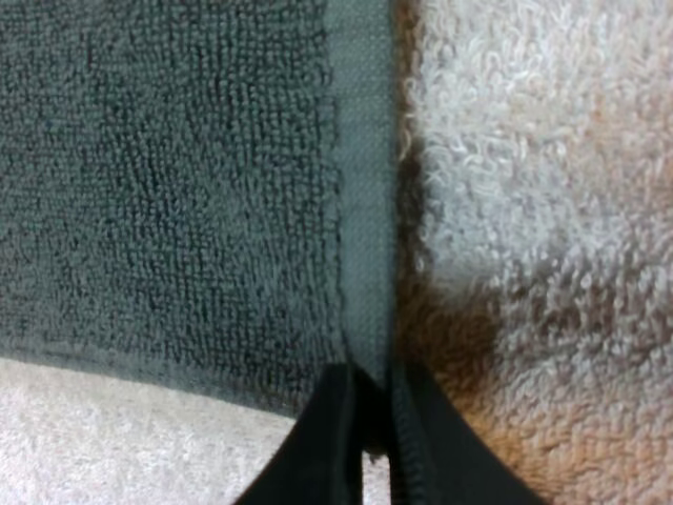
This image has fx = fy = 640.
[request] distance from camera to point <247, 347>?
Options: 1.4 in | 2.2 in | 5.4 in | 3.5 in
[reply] 5.4 in
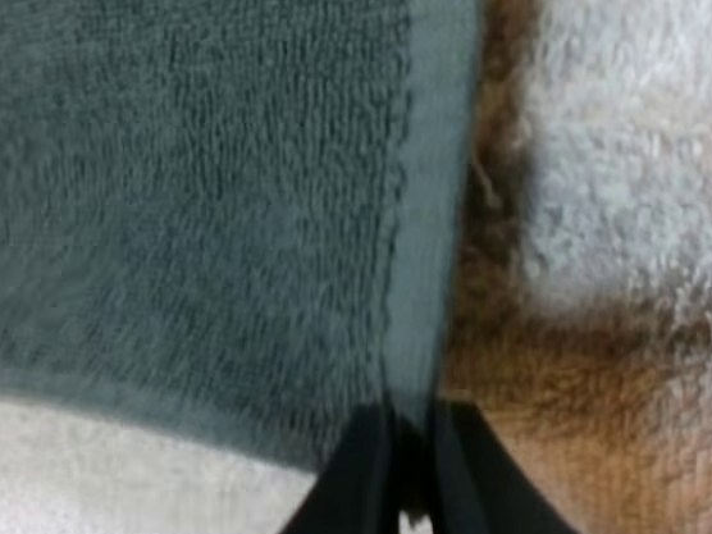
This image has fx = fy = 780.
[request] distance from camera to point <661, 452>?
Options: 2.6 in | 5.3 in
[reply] 5.3 in
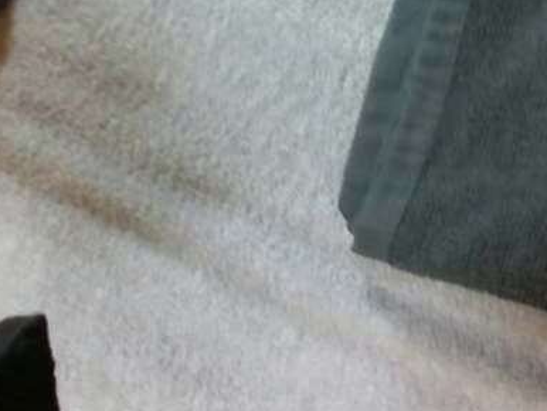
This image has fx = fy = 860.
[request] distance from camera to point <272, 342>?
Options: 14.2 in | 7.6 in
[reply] 14.2 in
